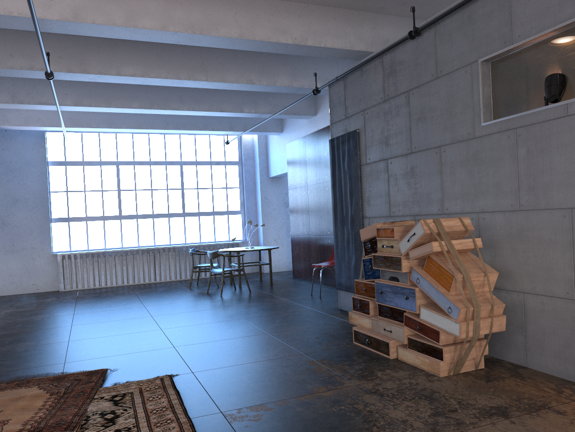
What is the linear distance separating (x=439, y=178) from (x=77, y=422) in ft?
12.8

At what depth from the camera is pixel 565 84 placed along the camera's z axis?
151 inches

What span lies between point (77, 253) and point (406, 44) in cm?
916

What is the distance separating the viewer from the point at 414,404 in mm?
3516

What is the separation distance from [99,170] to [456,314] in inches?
411

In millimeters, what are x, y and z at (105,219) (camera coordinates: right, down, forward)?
(-4377, 93, 12365)

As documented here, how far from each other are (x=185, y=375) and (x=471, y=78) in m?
3.80

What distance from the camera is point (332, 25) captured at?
631 centimetres

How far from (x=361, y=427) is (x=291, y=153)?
29.4 ft

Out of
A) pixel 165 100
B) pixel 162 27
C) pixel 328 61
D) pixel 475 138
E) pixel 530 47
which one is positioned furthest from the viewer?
pixel 165 100

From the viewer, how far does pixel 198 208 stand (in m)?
13.2

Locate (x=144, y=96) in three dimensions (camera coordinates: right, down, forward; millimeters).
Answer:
(-2549, -2143, 9197)

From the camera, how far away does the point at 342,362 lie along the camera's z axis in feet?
15.3

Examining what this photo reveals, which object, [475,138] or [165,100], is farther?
[165,100]

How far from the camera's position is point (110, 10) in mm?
5376

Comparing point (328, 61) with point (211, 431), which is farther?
point (328, 61)

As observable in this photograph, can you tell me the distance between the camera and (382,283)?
16.0 ft

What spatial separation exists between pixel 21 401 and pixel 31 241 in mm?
8574

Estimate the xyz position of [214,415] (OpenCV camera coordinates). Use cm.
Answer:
(-52, 141, 357)

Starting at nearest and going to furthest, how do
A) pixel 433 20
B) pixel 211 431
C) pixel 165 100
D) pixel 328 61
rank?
pixel 211 431
pixel 433 20
pixel 328 61
pixel 165 100

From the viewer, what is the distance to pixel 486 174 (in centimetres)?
453

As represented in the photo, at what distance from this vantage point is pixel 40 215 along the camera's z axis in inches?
464

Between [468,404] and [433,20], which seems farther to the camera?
[433,20]
